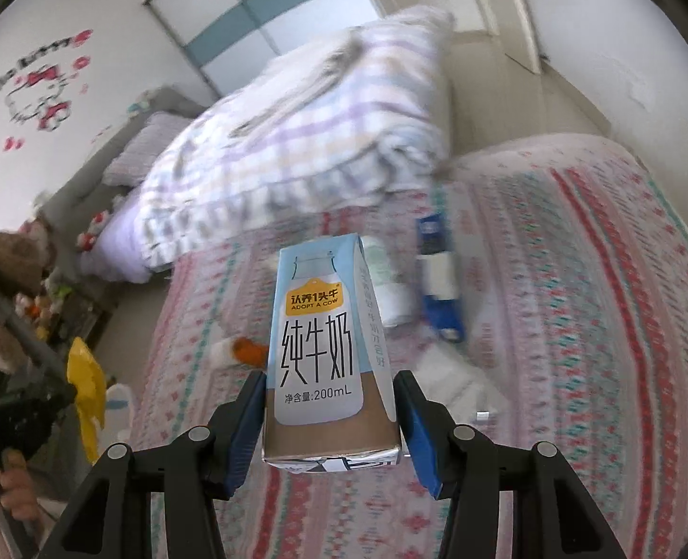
### Is the distance from the camera to the orange-and-white scrap seen at x=242, y=351 smaller than the distance from the camera to the blue carton seen at x=440, y=281?
No

### Tell me how far into the scene point x=503, y=210 sits, measured from the camera.
277 mm

### In this picture, how far from the camera is point x=400, y=469?
178 mm

### Depth-wise, how much farther is point x=214, y=273 than point x=360, y=176?
125 mm

### Using depth, how far is the orange-and-white scrap seen at x=242, y=351 from the blue carton seen at x=440, y=281?
212 mm

### In this picture, how far from the camera is point x=455, y=248?
276 mm

### Give me the depth of point x=521, y=210.
267 mm

### Range to point x=427, y=178?
297 mm

